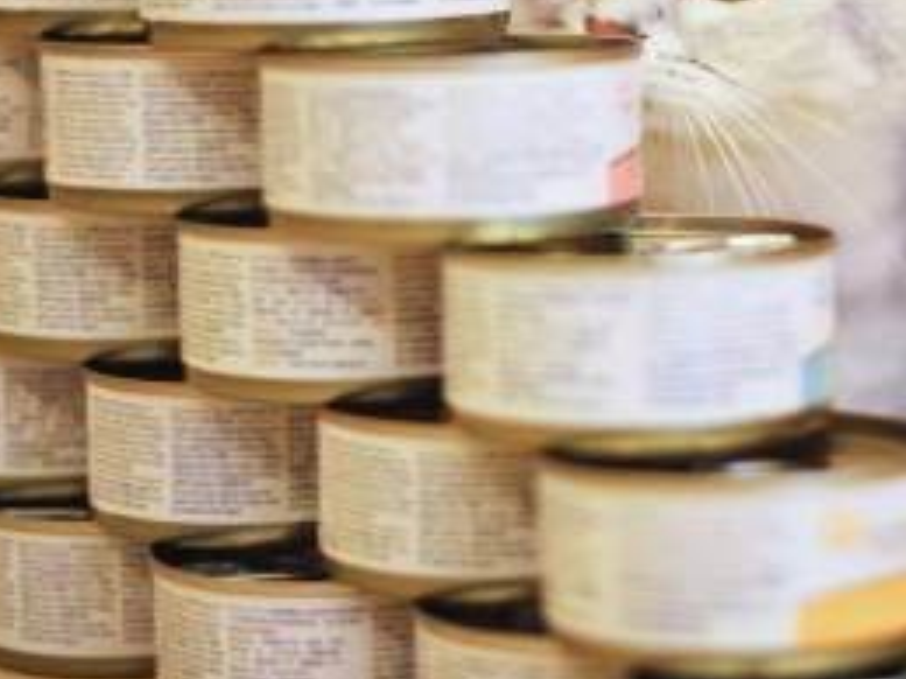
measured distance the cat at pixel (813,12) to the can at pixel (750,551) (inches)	10.1
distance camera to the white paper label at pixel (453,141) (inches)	34.4
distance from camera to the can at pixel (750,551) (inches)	32.6
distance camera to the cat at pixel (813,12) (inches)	41.5
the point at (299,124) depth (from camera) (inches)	35.0
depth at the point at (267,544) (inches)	37.9
